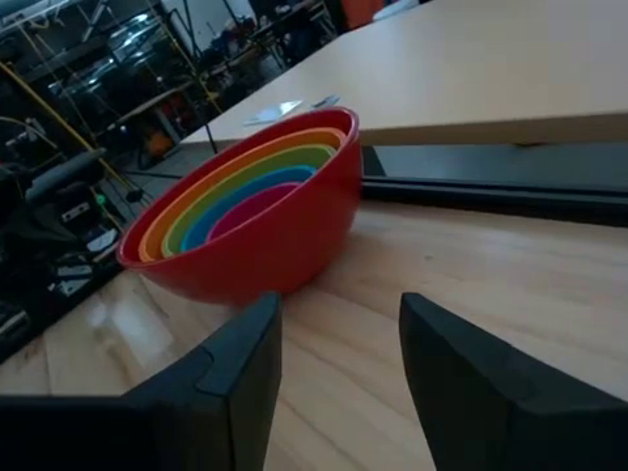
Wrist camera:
[request] Point to any bowls.
[reply] [258, 224]
